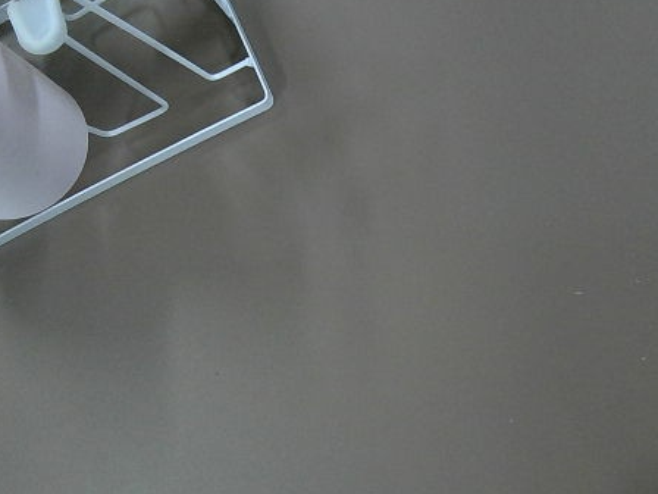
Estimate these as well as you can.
How far from the camera would you say point x=102, y=100 is? Tell me briefly. Somewhere near 422 mm.
Quick one: depth of point x=287, y=234? Tell me briefly. Point x=287, y=234 sits about 403 mm away.
How far is point x=567, y=480 from where the picture was taken? Tell me briefly. It's roughly 374 mm from the lens.
